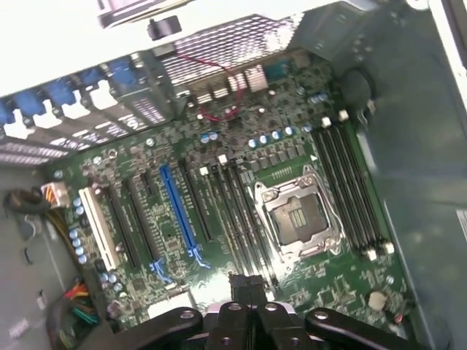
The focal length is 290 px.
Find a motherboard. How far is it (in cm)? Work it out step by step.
Location: (216, 193)
Endpoints: (98, 276), (370, 178)
Size in the image = √((370 − 98)² + (276 − 178)²) = 289 px
Actual size ≈ 30.8 cm
Distance = focal length × actual size / size in the image = 290 × 30.8 / 289 = 30.9 cm
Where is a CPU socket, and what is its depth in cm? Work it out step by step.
Location: (299, 216)
Endpoints: (284, 182), (315, 253)
Size in the image = √((315 − 284)² + (253 − 182)²) = 77 px
Actual size ≈ 8.3 cm
Distance = focal length × actual size / size in the image = 290 × 8.3 / 77 = 31.3 cm
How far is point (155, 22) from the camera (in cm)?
15.5
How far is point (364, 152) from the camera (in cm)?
31.3
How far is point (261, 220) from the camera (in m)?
0.31
